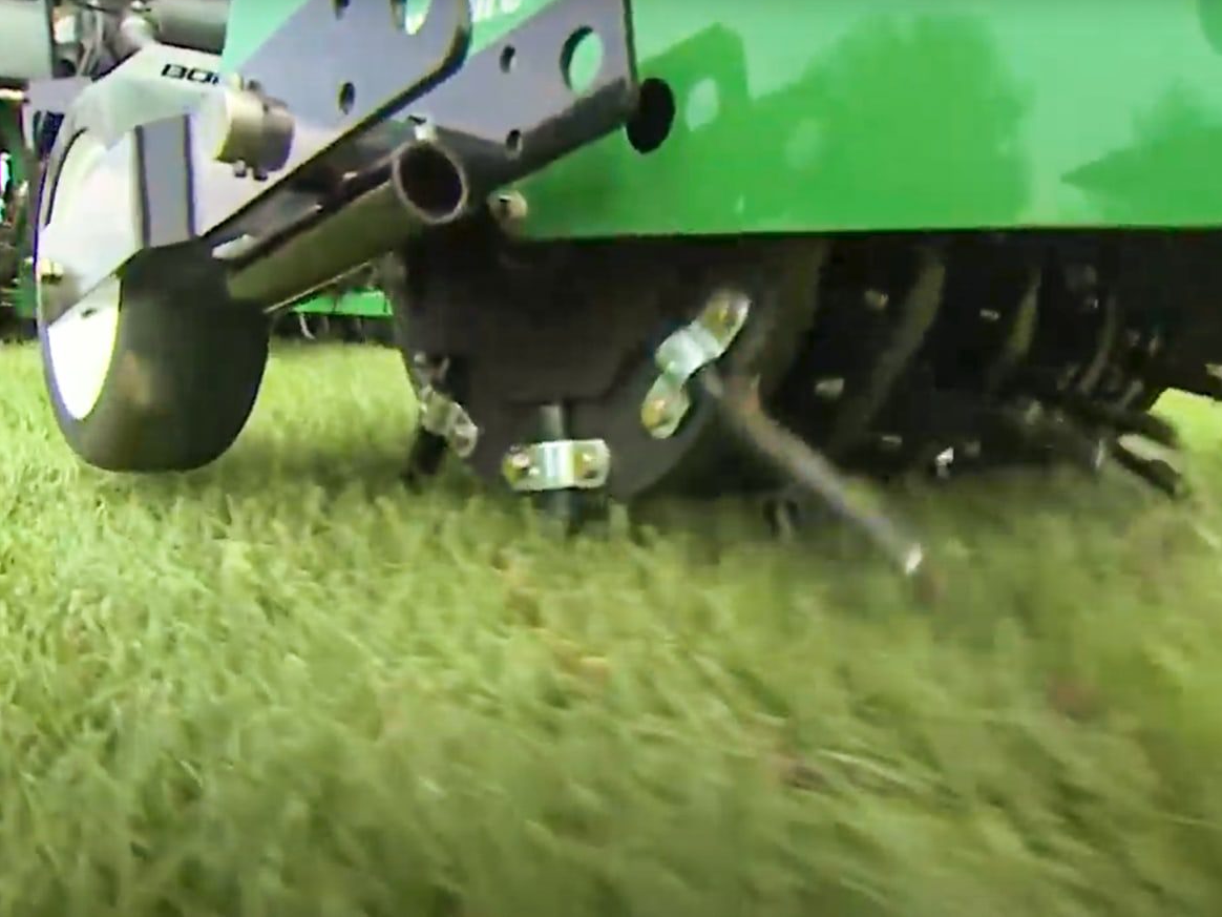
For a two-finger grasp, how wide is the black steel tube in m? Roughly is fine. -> 0.03 meters
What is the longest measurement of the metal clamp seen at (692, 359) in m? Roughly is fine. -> 0.09 meters
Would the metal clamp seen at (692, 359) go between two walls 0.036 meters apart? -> yes
